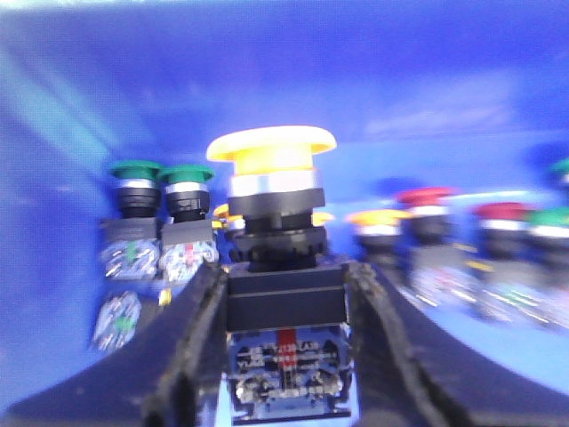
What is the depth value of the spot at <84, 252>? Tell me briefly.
In camera coordinates, the spot at <84, 252> has a depth of 25.9 centimetres.

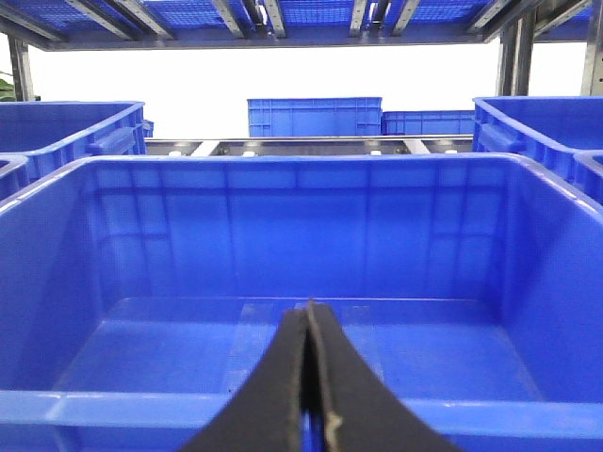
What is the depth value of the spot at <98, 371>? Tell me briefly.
In camera coordinates, the spot at <98, 371> has a depth of 41.4 centimetres.

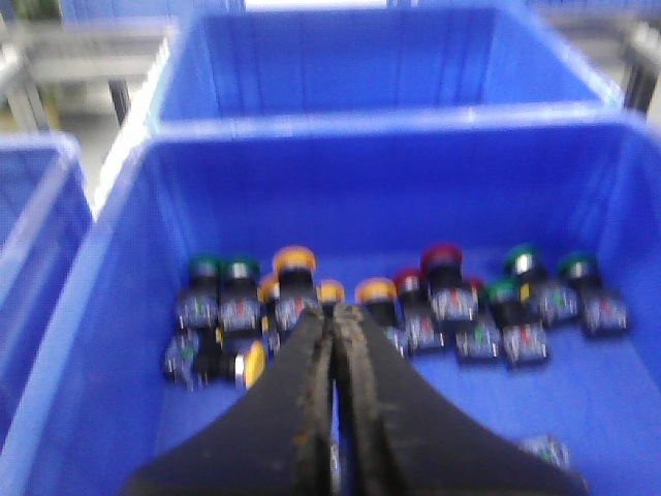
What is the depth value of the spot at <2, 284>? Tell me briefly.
In camera coordinates, the spot at <2, 284> has a depth of 29.2 centimetres.

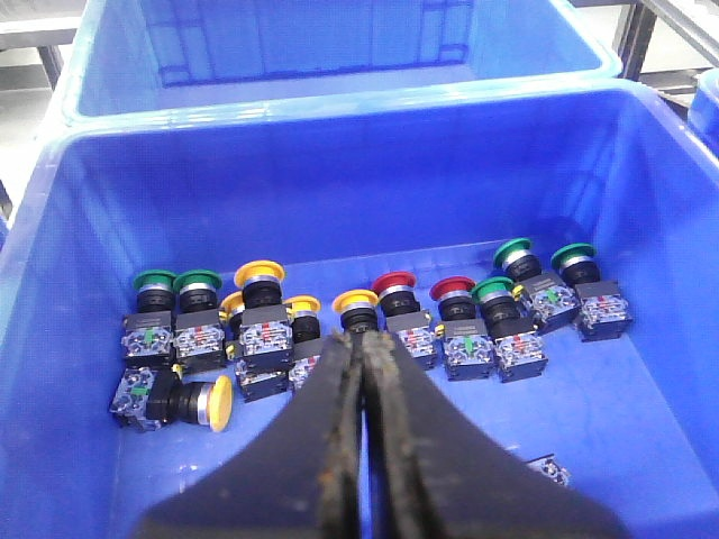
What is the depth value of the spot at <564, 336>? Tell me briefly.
In camera coordinates, the spot at <564, 336> has a depth of 44.8 centimetres.

